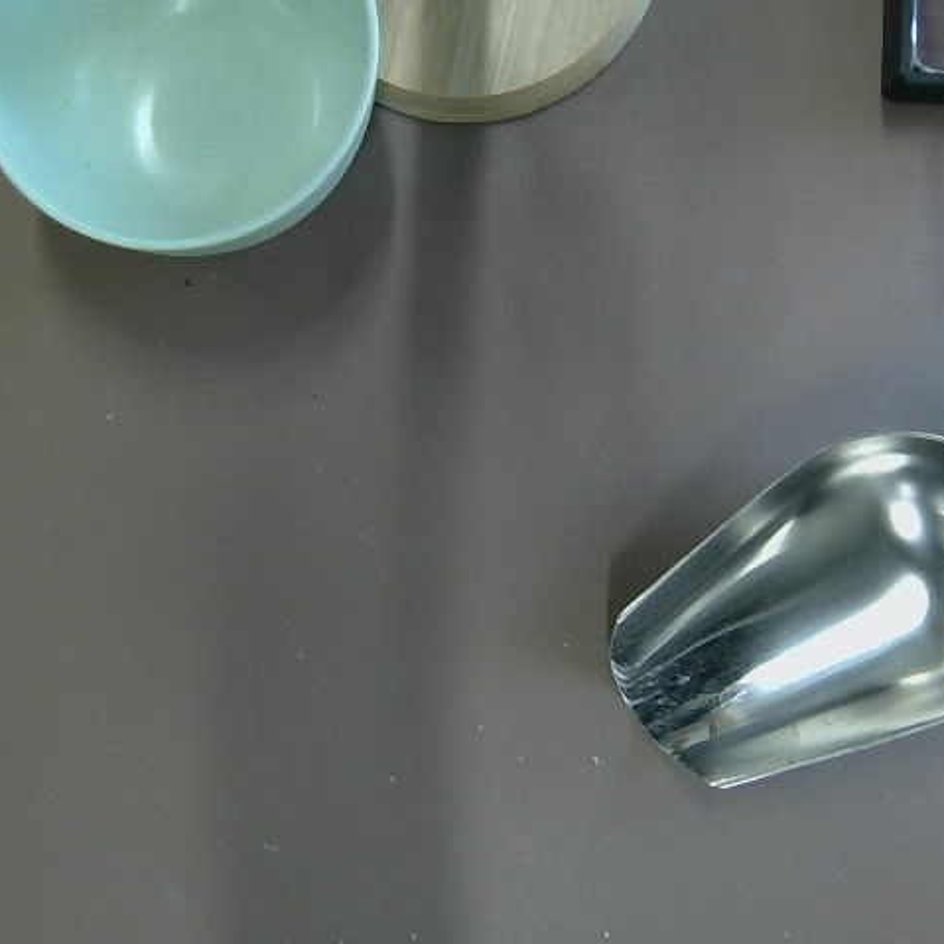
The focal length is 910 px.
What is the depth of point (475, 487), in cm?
33.9
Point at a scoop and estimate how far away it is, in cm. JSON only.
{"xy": [846, 602], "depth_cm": 30.3}
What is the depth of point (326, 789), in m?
0.333
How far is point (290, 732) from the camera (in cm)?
33.5
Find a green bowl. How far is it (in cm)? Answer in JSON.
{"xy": [168, 119], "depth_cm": 34.2}
